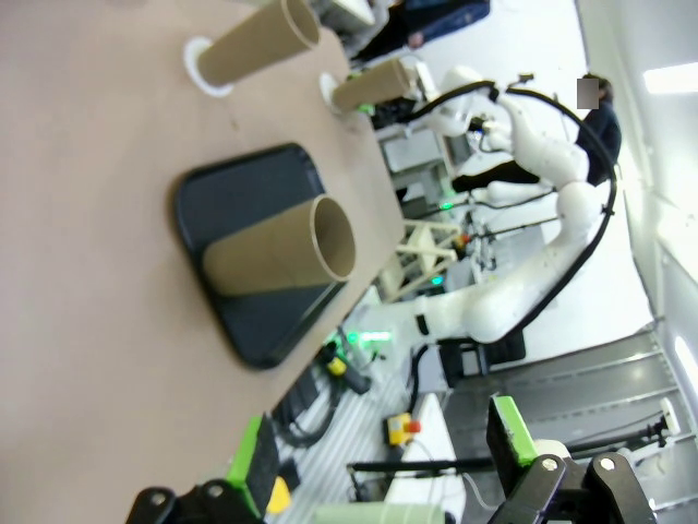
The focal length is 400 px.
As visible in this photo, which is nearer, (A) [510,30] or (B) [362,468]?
(B) [362,468]

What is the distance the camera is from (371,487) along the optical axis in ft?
3.041

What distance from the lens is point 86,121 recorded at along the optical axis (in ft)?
1.026

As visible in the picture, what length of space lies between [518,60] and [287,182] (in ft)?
8.950

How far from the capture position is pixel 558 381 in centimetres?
360.1

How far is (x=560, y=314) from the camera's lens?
3.283 m

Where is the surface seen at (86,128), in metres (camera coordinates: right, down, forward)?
(-0.257, -0.138, 0.313)

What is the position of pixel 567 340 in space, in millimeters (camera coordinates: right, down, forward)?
(2028, 659, 3301)

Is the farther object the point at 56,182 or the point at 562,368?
the point at 562,368

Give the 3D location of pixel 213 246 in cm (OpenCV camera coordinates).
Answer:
(-15.3, -2.6, 42.9)

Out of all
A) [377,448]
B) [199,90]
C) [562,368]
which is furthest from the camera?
[562,368]

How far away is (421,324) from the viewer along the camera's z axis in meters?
0.976

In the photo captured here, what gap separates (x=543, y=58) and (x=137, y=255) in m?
3.057

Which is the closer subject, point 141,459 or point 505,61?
point 141,459

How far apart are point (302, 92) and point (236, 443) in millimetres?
619

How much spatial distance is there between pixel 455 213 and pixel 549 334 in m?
1.844

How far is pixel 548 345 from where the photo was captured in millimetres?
3399

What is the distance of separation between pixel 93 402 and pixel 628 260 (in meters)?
3.817

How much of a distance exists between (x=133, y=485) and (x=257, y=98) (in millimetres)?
555

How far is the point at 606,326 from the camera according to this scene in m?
3.114

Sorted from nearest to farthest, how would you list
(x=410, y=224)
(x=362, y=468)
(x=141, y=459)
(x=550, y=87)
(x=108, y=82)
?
(x=141, y=459)
(x=108, y=82)
(x=362, y=468)
(x=410, y=224)
(x=550, y=87)

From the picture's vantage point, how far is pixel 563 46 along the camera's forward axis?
2313 mm

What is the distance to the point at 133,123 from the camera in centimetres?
36.7
